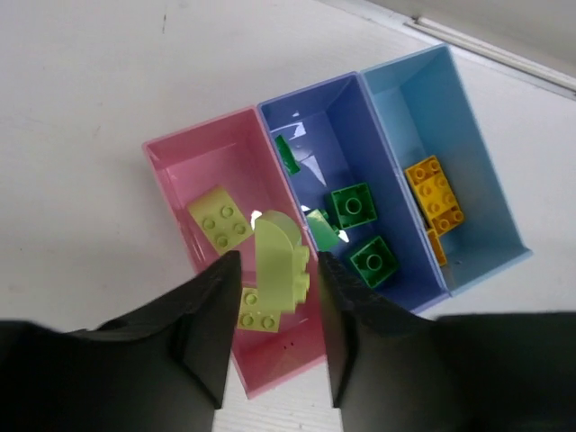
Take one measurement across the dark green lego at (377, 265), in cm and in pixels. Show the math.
Real span ≈ 3.1 cm
Endpoints: (363, 247), (386, 277)
Span in pixels = √((386 − 363)² + (277 − 247)²) = 38 px
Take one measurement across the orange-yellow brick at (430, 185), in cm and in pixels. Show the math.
Real span ≈ 6.1 cm
Endpoints: (419, 162), (450, 228)
Span in pixels = √((450 − 419)² + (228 − 162)²) = 73 px
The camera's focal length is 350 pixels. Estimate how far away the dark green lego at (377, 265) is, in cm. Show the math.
Depth = focal length × real span ÷ span in pixels = 350 × 3.1 ÷ 38 = 28.6 cm
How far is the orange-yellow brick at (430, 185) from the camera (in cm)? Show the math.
Depth = focal length × real span ÷ span in pixels = 350 × 6.1 ÷ 73 = 29.2 cm
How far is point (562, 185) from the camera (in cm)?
35.0
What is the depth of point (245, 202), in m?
0.284
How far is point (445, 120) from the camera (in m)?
0.279
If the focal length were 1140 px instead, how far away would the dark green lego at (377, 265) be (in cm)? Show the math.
Depth = focal length × real span ÷ span in pixels = 1140 × 3.1 ÷ 38 = 93.0 cm
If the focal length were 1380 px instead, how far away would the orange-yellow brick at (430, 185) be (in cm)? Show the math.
Depth = focal length × real span ÷ span in pixels = 1380 × 6.1 ÷ 73 = 115.3 cm
